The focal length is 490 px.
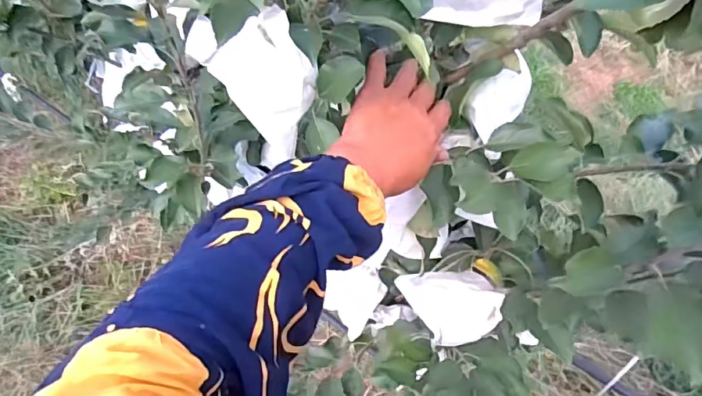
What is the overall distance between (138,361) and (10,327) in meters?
1.689

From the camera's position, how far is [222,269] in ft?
0.927

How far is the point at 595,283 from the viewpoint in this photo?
46.6 cm

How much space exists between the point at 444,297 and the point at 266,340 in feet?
1.359

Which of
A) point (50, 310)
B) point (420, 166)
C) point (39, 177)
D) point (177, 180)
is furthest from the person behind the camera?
point (39, 177)

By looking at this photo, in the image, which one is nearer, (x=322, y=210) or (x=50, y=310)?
(x=322, y=210)

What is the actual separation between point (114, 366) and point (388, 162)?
0.781ft

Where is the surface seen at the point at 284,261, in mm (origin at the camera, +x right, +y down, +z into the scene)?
(-41, 39, 304)

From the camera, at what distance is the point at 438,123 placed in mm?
452

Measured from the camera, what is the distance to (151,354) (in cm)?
23.9

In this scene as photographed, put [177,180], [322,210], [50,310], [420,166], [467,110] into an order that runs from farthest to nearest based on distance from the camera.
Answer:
[50,310] > [177,180] > [467,110] > [420,166] > [322,210]

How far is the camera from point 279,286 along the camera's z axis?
11.77 inches

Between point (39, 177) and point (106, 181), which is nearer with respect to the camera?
point (106, 181)

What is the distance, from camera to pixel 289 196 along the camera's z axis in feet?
1.097

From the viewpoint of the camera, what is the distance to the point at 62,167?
6.575 feet

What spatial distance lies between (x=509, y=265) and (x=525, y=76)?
10.06 inches

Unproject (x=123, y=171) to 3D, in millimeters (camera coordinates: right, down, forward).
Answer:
(-538, -62, 1169)

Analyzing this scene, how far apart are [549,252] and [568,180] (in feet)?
1.149

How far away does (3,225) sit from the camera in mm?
1862

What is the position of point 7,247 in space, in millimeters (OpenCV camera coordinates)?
(-1256, 181, 1804)

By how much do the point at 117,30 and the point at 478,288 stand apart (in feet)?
1.753

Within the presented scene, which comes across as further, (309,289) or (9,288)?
(9,288)

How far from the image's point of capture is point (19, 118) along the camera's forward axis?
1144mm
